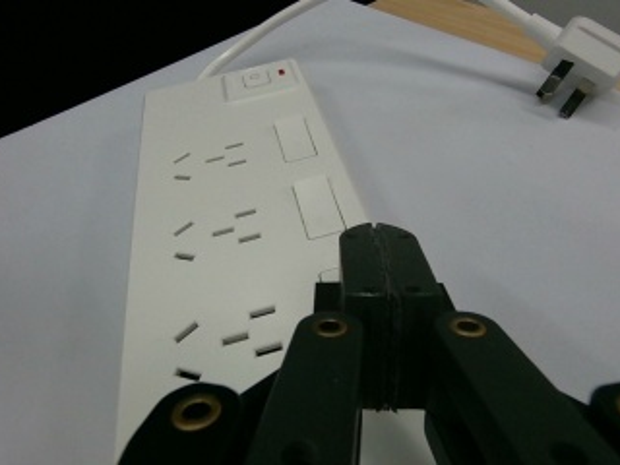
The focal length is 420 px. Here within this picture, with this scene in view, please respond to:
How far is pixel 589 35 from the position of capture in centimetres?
18.5

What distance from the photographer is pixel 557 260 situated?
151 millimetres

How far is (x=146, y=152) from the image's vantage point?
0.644 feet

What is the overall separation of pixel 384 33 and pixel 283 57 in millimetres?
73

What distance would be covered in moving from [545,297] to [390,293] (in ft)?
0.315

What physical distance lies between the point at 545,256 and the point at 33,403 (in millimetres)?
189

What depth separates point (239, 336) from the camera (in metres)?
0.125

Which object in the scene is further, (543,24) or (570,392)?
(543,24)

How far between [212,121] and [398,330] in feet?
0.527

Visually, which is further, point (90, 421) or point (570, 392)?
point (90, 421)

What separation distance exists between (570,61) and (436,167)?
84mm

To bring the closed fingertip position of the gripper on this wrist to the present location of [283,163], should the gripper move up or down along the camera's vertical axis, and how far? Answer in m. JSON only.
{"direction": "up", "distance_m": 0.035}

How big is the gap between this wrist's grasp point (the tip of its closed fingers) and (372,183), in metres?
0.089

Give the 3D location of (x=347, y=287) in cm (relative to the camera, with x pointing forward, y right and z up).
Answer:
(7.8, 0.7, -1.0)

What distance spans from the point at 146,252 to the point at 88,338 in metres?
0.042

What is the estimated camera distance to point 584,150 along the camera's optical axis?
18.7 cm

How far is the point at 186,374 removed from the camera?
0.120 metres

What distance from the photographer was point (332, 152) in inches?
6.87

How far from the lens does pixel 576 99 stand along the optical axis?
0.201 m

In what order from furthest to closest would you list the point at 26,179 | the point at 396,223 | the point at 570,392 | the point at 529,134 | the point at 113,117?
the point at 113,117
the point at 26,179
the point at 529,134
the point at 396,223
the point at 570,392

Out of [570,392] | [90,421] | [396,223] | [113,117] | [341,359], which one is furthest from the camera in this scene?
[113,117]

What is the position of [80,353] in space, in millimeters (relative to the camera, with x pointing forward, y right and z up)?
(159, -83, -44)

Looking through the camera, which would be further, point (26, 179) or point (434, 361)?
point (26, 179)

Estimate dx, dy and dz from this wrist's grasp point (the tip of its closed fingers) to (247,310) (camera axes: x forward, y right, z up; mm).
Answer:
(19, -35, -18)

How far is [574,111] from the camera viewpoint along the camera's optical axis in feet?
0.677

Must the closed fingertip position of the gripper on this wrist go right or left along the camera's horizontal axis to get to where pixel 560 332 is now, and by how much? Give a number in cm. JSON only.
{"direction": "right", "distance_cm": 6.7}

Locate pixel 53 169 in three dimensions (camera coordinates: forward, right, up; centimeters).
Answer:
(24.2, -14.2, 3.5)
